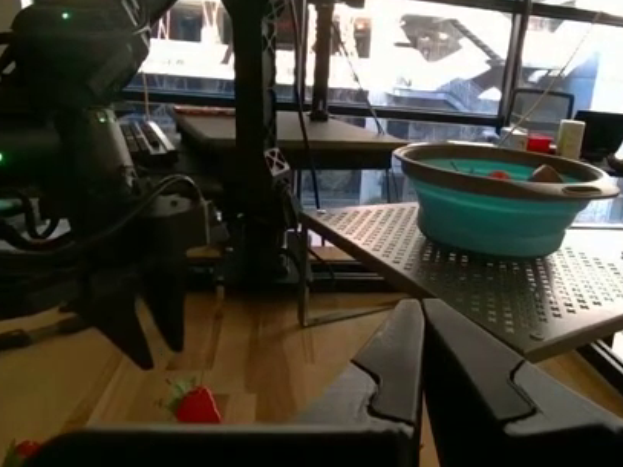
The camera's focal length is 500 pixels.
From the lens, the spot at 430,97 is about 10.9 ft away.
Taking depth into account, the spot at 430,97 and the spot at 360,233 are 10.1 ft apart.
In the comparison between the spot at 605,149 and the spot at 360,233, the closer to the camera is the spot at 360,233.
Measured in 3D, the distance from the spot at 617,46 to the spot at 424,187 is 12.1 ft.
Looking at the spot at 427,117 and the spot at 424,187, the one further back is the spot at 427,117.
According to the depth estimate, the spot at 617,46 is 10.5 ft from the camera.
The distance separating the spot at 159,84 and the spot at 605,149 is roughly 8.6 ft.
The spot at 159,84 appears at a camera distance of 10.4 ft.
